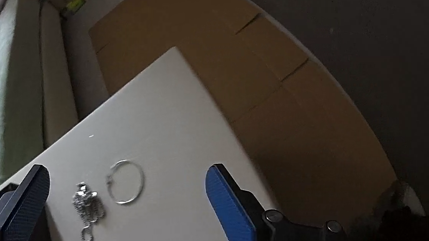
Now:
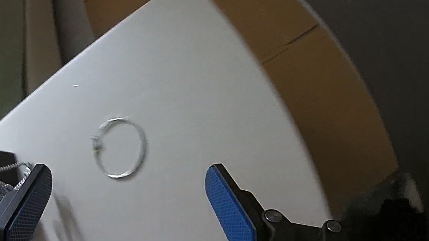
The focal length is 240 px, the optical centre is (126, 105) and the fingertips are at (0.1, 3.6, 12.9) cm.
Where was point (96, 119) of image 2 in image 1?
[107, 161]
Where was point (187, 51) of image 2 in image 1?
[175, 107]
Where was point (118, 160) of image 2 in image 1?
[124, 190]
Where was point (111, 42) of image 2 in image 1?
[119, 100]
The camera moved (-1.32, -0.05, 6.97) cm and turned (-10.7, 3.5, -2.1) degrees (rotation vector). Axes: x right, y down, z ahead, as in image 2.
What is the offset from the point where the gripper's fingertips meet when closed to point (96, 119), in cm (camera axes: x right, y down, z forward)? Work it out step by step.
In image 1: (107, 161)
Lens distortion: small
Without the rotation = (107, 161) rotated by (10.7, -3.5, 2.1) degrees = (92, 114)
Shift in y = 114 - 119 = -5 px, too small to triangulate
Estimated depth ≈ 22.1 cm
Right of the camera = (x - centre x) × depth / focal length = (96 - 126) × 22.1 / 240 = -2.8 cm
Down from the camera = (y - centre y) × depth / focal length = (119 - 105) × 22.1 / 240 = 1.3 cm
Offset = (right, down, depth) - fingertips = (-2.8, 1.3, 22.1) - (0.1, 3.6, 12.9) = (-2.9, -2.3, 9.2) cm
Between the fingers? no
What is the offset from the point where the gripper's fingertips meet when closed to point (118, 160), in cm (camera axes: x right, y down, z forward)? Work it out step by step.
In image 1: (124, 190)
Lens distortion: too large to triangulate
Estimated depth ≈ 19.6 cm
Right of the camera = (x - centre x) × depth / focal length = (118 - 126) × 19.6 / 240 = -0.7 cm
Down from the camera = (y - centre y) × depth / focal length = (160 - 105) × 19.6 / 240 = 4.5 cm
Offset = (right, down, depth) - fingertips = (-0.7, 4.5, 19.6) - (0.1, 3.6, 12.9) = (-0.8, 0.9, 6.7) cm
Between the fingers? no
